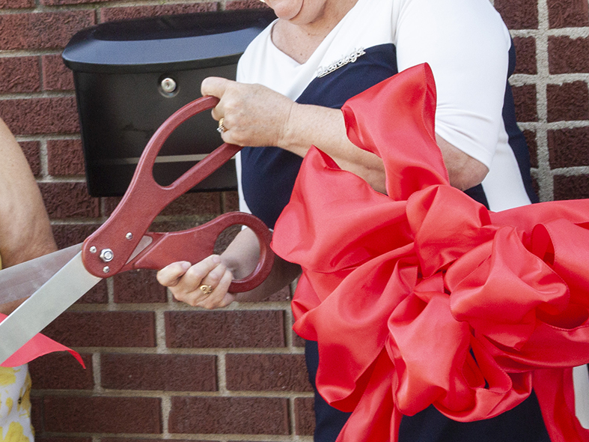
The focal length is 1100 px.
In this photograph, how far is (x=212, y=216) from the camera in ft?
9.59

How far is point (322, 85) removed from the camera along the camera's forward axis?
211 centimetres

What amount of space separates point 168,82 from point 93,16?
1.65 ft

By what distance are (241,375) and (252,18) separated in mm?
955

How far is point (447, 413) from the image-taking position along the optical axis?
67.4 inches

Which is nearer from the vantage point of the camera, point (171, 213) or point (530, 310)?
point (530, 310)

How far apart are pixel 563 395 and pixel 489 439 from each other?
278 millimetres

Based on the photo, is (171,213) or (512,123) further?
(171,213)

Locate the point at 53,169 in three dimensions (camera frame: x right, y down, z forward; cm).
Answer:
(-66, -14, 294)

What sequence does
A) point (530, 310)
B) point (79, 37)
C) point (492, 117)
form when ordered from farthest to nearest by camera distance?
point (79, 37) > point (492, 117) > point (530, 310)

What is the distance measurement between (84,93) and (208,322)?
724 millimetres

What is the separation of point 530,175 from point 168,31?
0.89 metres

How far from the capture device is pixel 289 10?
218cm

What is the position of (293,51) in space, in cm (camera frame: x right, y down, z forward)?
(0, -35, 226)

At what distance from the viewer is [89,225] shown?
2.93 meters

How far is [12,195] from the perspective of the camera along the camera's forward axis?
2.37 metres

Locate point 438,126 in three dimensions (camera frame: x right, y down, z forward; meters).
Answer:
(0.25, -0.17, 1.96)

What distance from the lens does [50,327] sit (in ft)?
9.87

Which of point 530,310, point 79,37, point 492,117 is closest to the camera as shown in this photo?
point 530,310

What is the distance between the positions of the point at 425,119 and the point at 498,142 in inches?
15.3

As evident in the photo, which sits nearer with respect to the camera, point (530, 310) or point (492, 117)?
point (530, 310)

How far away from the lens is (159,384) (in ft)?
9.71

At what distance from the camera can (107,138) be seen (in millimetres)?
2635
